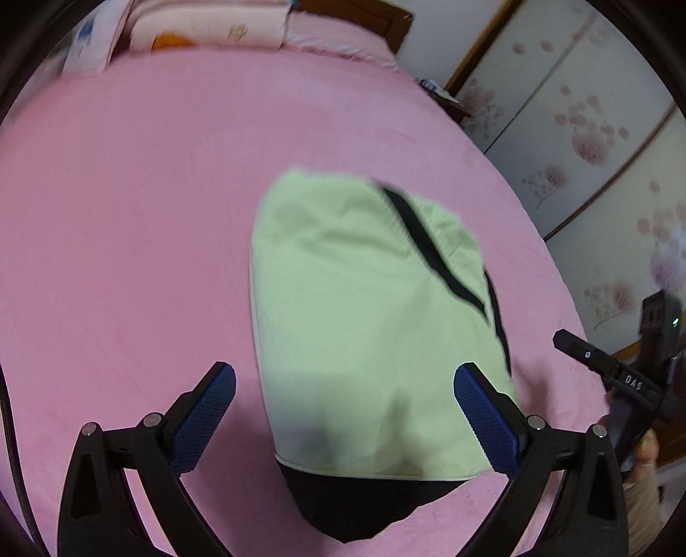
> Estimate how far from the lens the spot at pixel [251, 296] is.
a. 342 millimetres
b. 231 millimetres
b
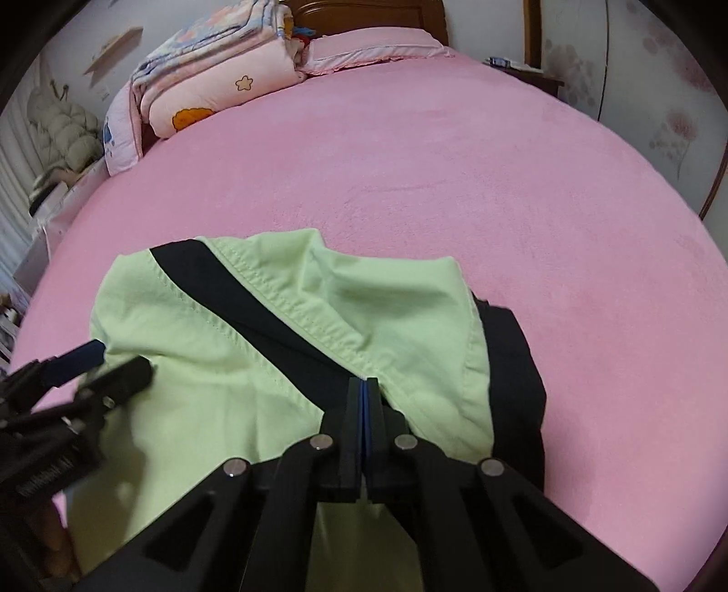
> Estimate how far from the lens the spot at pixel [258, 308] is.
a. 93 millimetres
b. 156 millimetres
b
